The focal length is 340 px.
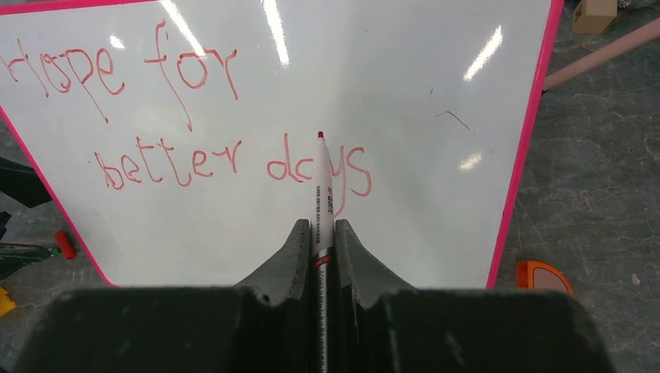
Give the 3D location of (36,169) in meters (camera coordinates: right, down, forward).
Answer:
(-0.279, -0.018, 0.319)

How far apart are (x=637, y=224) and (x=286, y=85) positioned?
0.372 m

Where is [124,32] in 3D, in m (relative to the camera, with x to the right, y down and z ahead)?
(-0.139, -0.106, 0.227)

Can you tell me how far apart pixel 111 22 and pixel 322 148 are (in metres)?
0.178

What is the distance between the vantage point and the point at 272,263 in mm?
95

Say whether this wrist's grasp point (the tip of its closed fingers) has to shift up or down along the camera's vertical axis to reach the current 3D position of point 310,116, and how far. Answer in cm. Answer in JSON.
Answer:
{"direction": "up", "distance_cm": 6.6}

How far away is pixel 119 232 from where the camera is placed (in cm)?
34.4

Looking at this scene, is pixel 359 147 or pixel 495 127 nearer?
pixel 495 127

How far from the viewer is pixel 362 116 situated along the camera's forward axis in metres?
0.223

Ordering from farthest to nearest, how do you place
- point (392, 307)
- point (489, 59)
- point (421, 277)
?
1. point (421, 277)
2. point (489, 59)
3. point (392, 307)

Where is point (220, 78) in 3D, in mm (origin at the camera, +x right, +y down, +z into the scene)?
(-74, -75, 230)

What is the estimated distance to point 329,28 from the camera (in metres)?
0.199

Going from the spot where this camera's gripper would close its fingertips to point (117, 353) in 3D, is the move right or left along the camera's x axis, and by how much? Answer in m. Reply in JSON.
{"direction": "left", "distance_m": 0.018}

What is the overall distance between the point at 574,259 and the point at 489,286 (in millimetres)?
130

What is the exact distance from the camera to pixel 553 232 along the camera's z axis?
1.138ft

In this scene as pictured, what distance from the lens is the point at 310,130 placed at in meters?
0.236

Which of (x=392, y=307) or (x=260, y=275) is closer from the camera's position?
(x=392, y=307)

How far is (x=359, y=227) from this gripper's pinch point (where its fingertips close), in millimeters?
128

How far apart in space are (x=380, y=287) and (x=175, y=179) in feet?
0.844

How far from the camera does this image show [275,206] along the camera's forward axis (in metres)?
0.280

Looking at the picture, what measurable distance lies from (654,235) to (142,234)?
511 mm

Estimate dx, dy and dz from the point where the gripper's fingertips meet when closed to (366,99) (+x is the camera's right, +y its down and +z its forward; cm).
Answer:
(2.5, -7.4, 6.7)

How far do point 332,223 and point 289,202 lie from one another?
14.4 centimetres

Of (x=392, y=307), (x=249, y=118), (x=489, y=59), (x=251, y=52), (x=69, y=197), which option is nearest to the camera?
(x=392, y=307)

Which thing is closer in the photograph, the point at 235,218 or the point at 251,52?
the point at 251,52

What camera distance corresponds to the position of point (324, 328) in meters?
0.098

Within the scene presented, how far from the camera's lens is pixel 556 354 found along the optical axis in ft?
0.100
